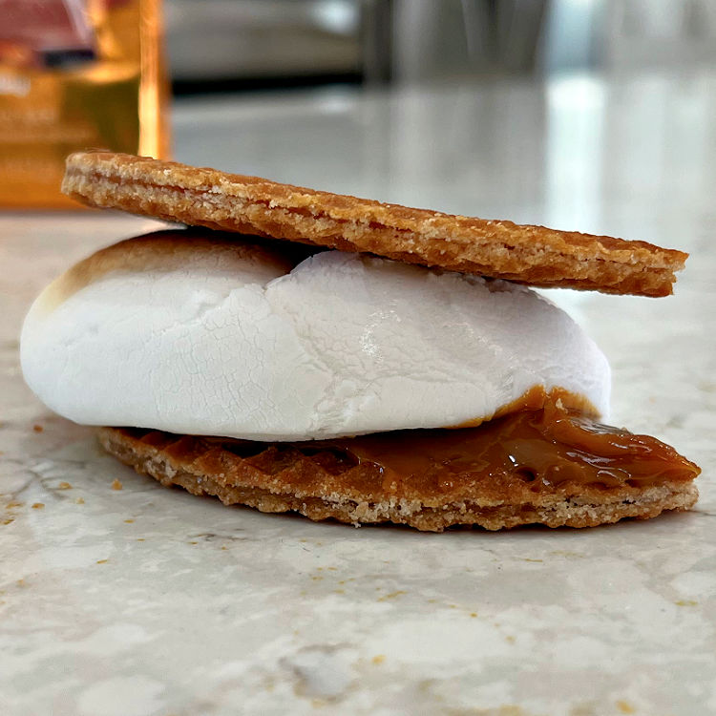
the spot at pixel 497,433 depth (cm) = 19
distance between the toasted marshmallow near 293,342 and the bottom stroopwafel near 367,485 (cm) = 2
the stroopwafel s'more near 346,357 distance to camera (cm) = 19
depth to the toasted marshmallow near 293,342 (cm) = 19
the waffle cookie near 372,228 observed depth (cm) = 18
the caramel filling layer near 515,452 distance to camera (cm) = 19
